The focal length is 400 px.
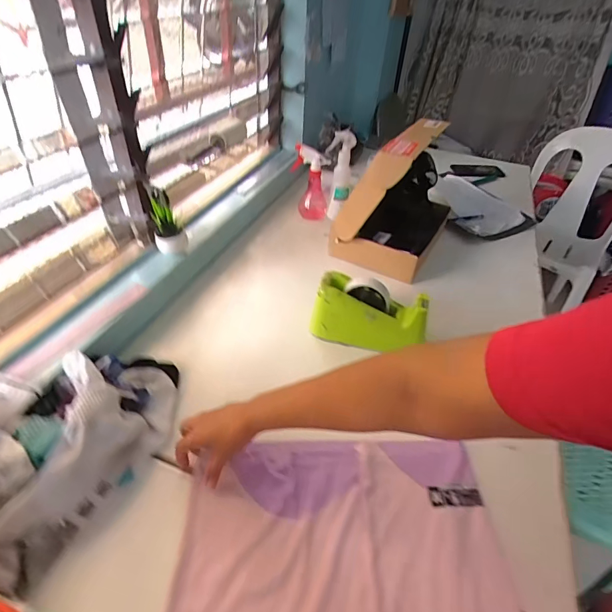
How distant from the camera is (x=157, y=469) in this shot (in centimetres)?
51.8

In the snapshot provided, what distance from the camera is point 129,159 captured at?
2.213 feet

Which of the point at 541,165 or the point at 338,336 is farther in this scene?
the point at 541,165

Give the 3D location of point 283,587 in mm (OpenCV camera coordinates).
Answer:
(-24, 304, 426)

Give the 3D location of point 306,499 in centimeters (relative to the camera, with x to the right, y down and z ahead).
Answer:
(0.0, 24.4, 50.0)

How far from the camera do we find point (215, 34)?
3.778 ft

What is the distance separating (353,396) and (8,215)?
1.990ft

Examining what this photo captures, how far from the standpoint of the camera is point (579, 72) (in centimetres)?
162.6

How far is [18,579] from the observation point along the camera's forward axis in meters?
0.40

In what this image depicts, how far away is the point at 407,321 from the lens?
0.65 m

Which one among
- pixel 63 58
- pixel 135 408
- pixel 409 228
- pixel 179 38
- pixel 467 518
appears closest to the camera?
pixel 467 518

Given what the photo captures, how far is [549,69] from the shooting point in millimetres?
1574

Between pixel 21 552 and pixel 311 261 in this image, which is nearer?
pixel 21 552

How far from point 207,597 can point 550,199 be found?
2.13 m

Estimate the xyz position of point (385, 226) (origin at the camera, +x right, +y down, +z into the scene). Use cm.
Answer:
(17.7, -17.7, 88.0)

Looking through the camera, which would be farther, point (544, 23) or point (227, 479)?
point (544, 23)

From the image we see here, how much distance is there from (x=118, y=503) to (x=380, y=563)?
0.31 m

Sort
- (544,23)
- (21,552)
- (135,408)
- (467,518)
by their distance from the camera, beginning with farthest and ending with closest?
(544,23) → (135,408) → (467,518) → (21,552)

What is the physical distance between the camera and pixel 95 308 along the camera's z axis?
68.0cm

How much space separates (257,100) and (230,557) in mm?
1218

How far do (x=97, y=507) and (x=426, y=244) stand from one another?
798mm

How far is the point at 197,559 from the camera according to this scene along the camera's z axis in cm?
43.7

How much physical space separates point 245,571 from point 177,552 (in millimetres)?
79
